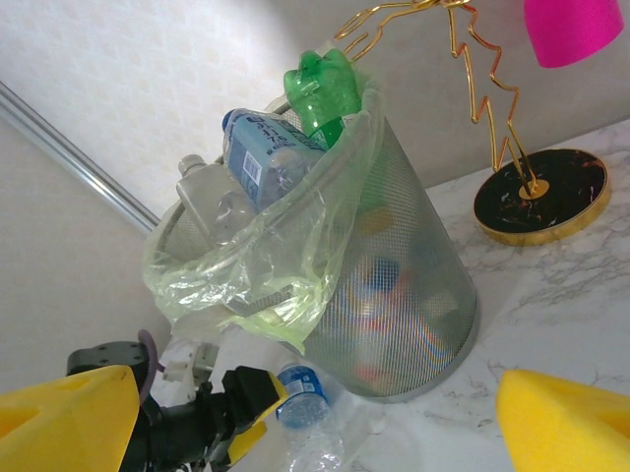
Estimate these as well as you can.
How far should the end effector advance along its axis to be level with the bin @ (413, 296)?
22.4 cm
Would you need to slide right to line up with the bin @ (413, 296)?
Yep
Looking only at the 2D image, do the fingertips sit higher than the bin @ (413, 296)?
Nope
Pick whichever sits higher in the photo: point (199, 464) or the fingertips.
The fingertips
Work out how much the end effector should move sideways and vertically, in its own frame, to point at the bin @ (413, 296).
Right: 8.5 cm, down: 11.8 cm
